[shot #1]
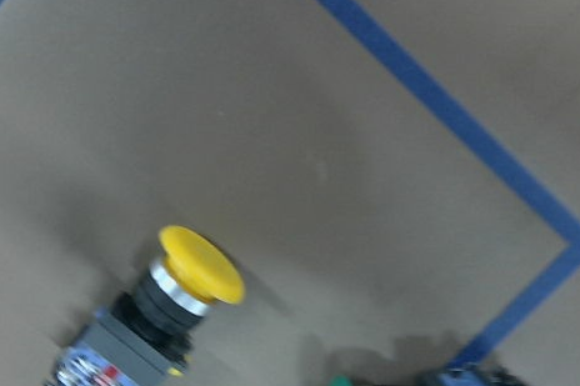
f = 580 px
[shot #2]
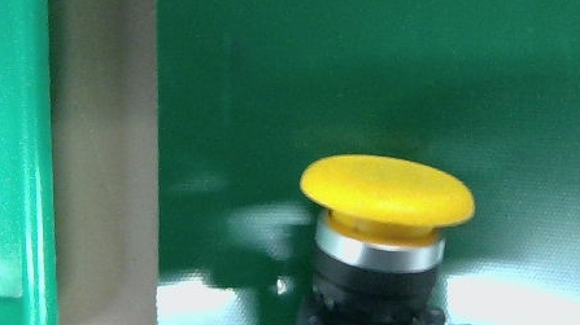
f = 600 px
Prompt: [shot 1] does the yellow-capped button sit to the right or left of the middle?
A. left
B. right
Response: A

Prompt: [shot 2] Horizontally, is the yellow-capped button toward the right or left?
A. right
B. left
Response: A

